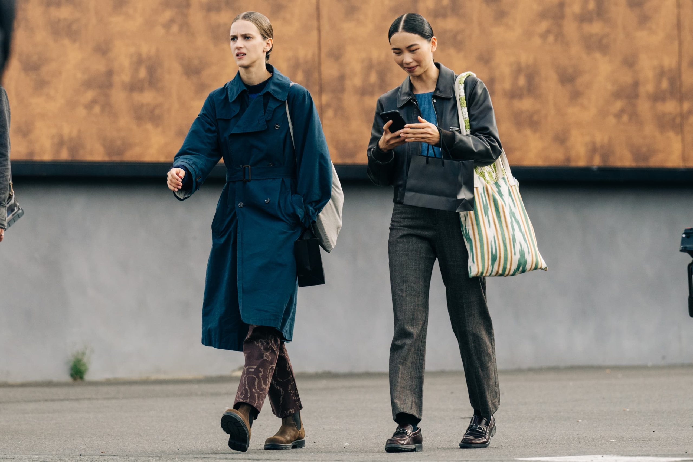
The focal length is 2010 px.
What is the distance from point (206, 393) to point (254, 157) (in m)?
7.72

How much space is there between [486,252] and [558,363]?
1251 centimetres

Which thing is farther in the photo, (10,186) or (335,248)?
(335,248)

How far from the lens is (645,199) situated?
2200 cm

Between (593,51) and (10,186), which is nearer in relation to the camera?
(10,186)

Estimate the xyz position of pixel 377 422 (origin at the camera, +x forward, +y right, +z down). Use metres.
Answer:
(12.61, 0.19, 1.20)

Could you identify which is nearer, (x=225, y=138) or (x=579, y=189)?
(x=225, y=138)

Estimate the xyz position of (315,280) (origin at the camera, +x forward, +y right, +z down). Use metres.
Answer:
(9.39, -0.15, 0.23)

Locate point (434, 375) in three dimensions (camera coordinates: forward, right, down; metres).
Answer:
(20.16, 0.88, 1.45)

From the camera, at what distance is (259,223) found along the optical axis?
30.6ft

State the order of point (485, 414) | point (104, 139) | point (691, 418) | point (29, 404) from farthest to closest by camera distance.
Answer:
point (104, 139) > point (29, 404) > point (691, 418) > point (485, 414)

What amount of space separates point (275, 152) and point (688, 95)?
13.1m

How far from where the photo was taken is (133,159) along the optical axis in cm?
1936

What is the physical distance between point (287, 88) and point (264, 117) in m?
0.21

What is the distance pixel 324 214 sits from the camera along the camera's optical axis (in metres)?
9.64

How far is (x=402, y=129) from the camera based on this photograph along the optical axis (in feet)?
29.1

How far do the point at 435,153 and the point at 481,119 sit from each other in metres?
0.27

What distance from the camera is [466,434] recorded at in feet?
31.0

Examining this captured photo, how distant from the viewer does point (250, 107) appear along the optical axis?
31.1 feet

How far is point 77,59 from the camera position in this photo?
19187 mm

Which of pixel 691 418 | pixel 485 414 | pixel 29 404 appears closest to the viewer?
pixel 485 414

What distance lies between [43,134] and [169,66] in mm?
1441

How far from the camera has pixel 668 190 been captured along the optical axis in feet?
72.3
